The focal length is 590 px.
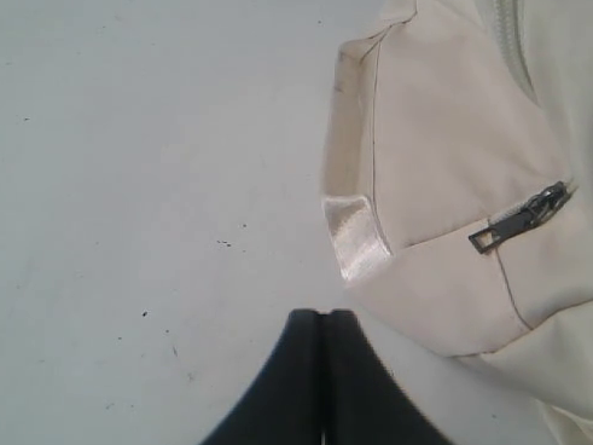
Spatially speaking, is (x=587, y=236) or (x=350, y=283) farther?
(x=350, y=283)

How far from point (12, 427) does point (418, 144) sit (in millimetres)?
220

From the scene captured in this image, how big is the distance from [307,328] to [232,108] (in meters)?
0.339

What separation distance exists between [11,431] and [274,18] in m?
0.383

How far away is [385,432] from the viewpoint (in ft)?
0.249

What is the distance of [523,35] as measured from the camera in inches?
6.65

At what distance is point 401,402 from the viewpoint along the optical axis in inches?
3.31

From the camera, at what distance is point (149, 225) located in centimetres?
34.7

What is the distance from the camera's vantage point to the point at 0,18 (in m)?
0.564

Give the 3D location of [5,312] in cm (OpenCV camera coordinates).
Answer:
(-14.7, 4.5, 31.0)

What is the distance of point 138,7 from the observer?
1.829 ft

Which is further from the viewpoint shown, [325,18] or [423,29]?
[325,18]

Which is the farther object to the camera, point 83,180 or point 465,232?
point 83,180

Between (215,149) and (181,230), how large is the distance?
0.076 m

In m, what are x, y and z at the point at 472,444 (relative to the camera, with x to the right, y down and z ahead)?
(0.069, 0.086, 0.236)

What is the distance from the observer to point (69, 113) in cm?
44.1

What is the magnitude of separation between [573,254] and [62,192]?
0.298 m

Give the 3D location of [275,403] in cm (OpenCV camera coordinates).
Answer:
(-0.3, 2.5, 8.3)

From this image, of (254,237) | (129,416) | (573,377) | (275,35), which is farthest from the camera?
(275,35)

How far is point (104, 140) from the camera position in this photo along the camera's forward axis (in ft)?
1.353

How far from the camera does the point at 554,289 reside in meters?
0.201

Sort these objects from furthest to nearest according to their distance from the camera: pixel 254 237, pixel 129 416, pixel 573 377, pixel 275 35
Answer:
pixel 275 35 > pixel 254 237 > pixel 129 416 > pixel 573 377

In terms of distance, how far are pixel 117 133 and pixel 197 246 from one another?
13.4 cm
